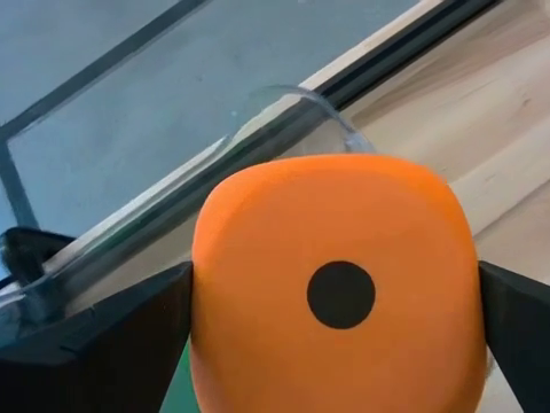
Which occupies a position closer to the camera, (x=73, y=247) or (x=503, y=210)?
(x=503, y=210)

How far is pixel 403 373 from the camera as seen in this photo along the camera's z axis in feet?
0.295

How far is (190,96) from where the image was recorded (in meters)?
1.334

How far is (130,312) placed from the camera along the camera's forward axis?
0.074 meters

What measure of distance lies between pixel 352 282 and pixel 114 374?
5.6cm

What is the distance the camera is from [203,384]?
0.095m

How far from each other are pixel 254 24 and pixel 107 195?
31.45 inches

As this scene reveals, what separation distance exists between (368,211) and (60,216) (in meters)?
1.465

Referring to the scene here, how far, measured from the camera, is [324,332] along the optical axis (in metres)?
0.092

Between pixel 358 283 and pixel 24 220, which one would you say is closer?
pixel 358 283

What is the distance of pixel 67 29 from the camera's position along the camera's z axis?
156.8 centimetres

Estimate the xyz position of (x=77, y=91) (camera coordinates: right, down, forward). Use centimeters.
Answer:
(-75.4, -44.1, 147.2)

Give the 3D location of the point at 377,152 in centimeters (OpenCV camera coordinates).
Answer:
(7.8, -4.1, 27.8)

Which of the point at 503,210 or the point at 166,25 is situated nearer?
the point at 503,210

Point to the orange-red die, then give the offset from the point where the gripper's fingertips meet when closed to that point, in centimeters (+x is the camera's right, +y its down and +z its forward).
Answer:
[332,231], offset (-0.3, -1.4, -1.3)

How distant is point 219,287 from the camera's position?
9.6 centimetres

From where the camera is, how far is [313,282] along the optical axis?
94 mm

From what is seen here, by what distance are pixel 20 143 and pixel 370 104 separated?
1589 mm
